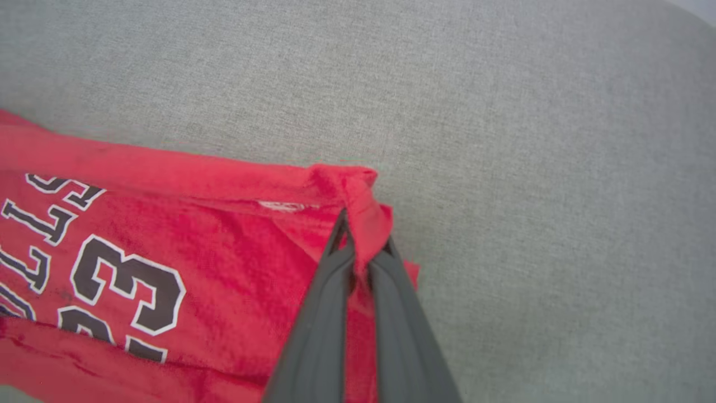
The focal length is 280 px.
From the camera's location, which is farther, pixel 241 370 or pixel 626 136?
pixel 626 136

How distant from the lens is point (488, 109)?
19.9 cm

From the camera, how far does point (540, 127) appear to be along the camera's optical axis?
19.6 cm

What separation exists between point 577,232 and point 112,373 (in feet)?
1.017

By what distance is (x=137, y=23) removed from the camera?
221 millimetres

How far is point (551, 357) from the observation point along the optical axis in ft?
0.537

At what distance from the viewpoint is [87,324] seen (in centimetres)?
17.1

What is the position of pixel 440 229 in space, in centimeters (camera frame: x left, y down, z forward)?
(-5.4, 2.0, 17.8)

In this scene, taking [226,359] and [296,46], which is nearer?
[226,359]

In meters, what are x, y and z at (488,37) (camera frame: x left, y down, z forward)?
(-0.106, -0.130, 0.217)

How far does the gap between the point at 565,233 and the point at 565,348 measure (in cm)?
7.2

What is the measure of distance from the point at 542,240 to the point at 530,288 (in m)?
0.032

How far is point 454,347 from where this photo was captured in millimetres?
165

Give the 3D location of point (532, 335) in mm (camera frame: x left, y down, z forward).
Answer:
(-109, 85, 166)

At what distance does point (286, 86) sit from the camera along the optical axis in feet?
0.664

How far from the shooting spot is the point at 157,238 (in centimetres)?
17.8

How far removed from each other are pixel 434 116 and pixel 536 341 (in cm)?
16.1

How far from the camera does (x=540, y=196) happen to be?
7.23 inches

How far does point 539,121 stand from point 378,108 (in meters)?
0.118

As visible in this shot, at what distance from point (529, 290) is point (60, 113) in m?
0.362

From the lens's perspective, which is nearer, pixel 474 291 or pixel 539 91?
pixel 474 291
